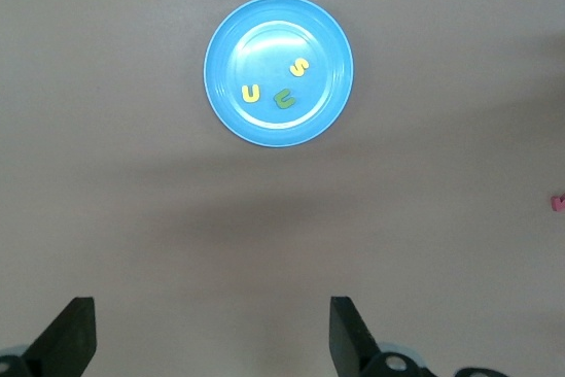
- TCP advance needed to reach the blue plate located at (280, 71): 39.4cm
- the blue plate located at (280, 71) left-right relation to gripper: Right
